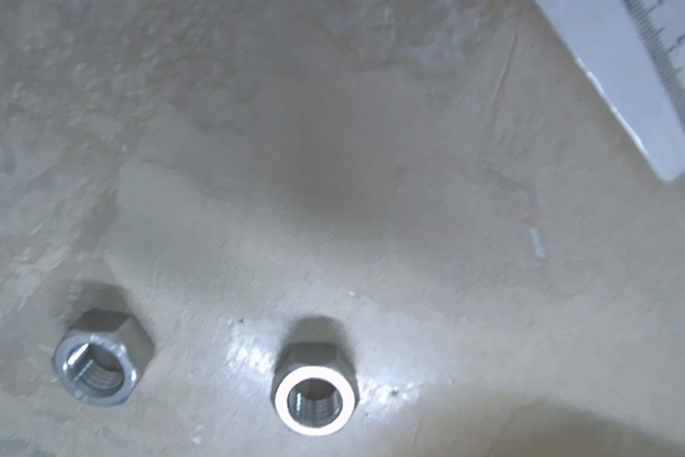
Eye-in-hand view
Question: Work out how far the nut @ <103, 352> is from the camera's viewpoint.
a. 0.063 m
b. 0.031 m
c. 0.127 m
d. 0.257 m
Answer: c

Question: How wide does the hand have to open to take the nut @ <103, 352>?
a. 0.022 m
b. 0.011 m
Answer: a

